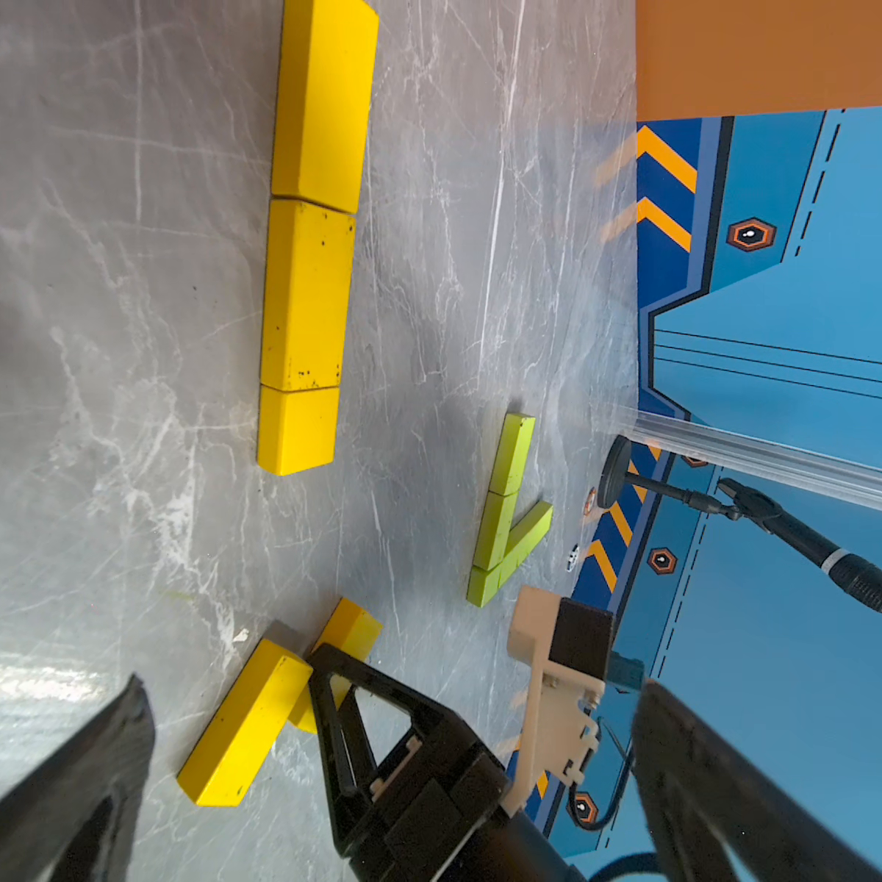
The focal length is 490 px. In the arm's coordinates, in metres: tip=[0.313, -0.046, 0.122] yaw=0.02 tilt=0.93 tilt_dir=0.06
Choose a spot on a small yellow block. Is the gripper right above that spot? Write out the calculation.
Small yellow block: at (298, 414)
Where the gripper would land: (119, 515)
Error right in the image ≈ 0.062 m
Error up in the image ≈ 0.015 m
Image right, in the arm's axes = (cos(yaw), sin(yaw)) = (cos(0.02), sin(0.02)) = (1.000, 0.020)
Image up, in the arm's axes = (-sin(yaw), cos(yaw)) = (-0.020, 1.000)
Move = error right × image right + error up × image up = 0.062 × (1.000, 0.020) + 0.015 × (-0.020, 1.000) = (0.062, 0.016) m
Goal = tip + move = (0.313, -0.046) + (0.062, 0.016) = (0.375, -0.030) m
Length of the move = √(0.062² + 0.016²) = 0.064 m
Lined up (within 0.02 m)? 0.064 ≥ 0.02, so no
